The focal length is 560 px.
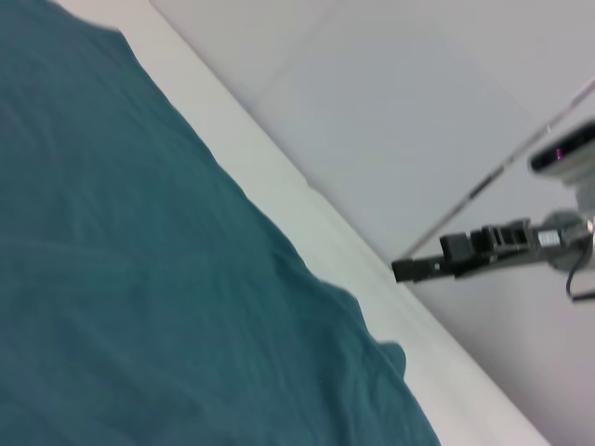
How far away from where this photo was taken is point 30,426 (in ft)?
0.789

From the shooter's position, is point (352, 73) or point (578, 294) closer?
point (578, 294)

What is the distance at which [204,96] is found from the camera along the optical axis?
0.852 m

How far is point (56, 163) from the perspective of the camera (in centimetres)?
41.3

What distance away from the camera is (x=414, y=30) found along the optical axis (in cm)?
83.8

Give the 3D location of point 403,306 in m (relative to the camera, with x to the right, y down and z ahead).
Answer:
(0.149, 0.106, 0.760)

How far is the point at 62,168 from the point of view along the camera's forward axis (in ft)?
1.356

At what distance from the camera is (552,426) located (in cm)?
77.1

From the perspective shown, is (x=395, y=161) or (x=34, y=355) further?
(x=395, y=161)

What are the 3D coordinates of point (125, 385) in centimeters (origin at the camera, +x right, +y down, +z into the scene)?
(-8.6, 8.2, 29.6)

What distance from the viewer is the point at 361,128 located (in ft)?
2.897

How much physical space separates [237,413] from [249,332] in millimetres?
89

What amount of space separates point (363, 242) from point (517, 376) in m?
0.283

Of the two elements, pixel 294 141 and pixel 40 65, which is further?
pixel 294 141

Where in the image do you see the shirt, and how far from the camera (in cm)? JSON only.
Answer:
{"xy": [140, 280], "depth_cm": 37.3}

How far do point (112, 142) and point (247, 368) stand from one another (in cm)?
24.5

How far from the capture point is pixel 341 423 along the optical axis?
407mm

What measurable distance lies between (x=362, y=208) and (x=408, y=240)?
0.088 metres
